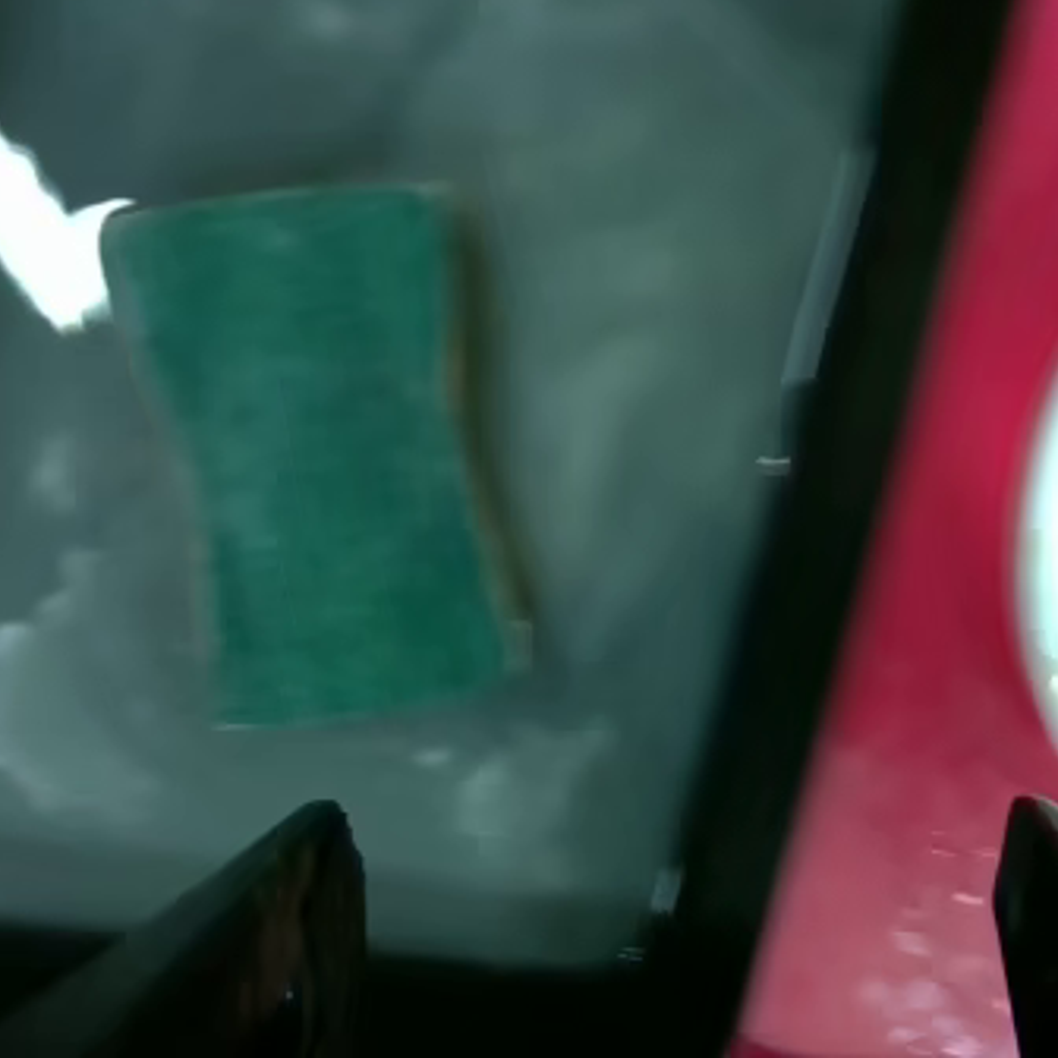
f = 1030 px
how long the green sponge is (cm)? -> 8.9
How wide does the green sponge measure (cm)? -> 4.6
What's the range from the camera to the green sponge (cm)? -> 16.6
